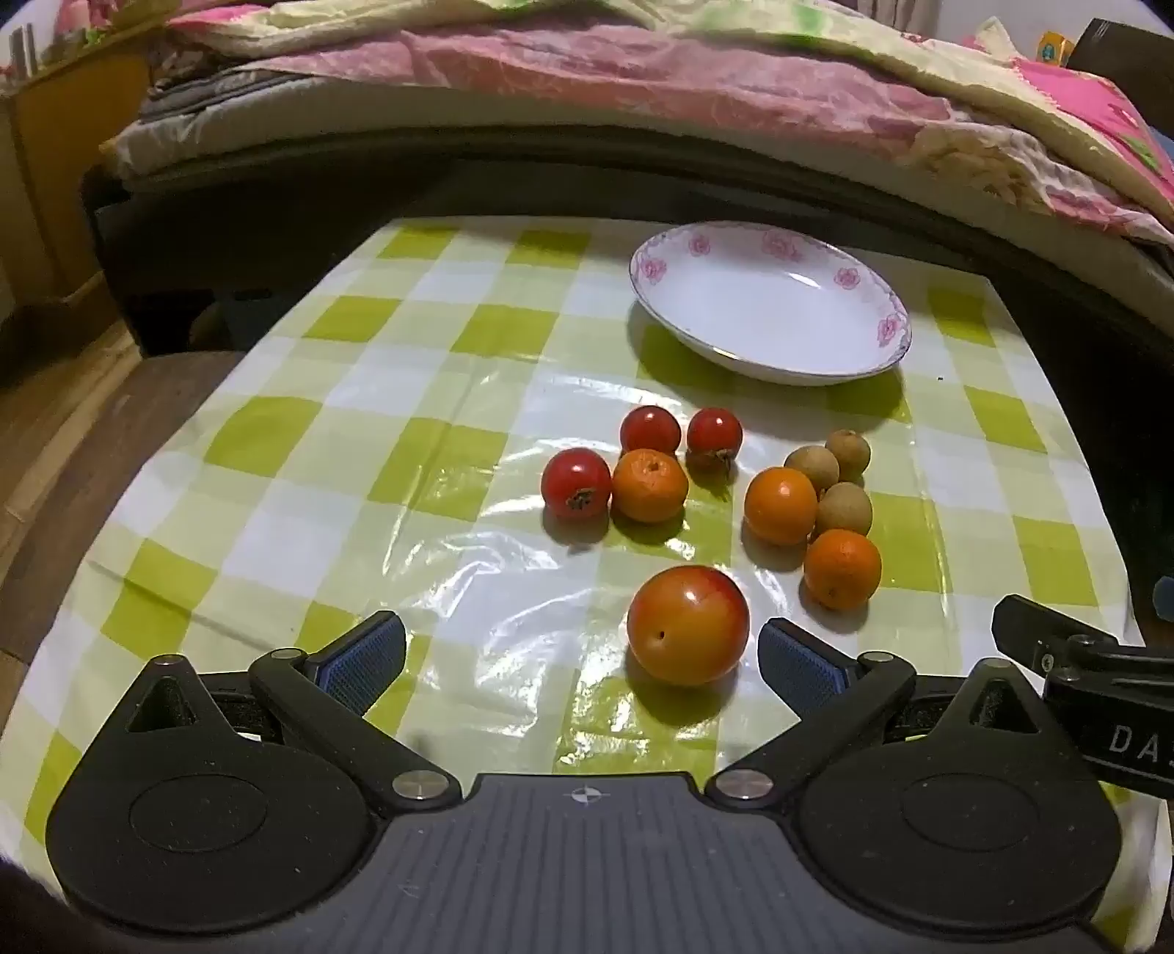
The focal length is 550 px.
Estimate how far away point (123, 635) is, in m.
0.183
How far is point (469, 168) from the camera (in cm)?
40.3
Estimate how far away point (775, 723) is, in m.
0.184
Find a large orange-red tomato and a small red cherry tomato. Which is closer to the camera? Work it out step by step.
Large orange-red tomato: pixel (690, 614), depth ≈ 17.6 cm
Small red cherry tomato: pixel (577, 478), depth ≈ 22.6 cm
Comparison: 17.6 < 22.6
Closer: large orange-red tomato
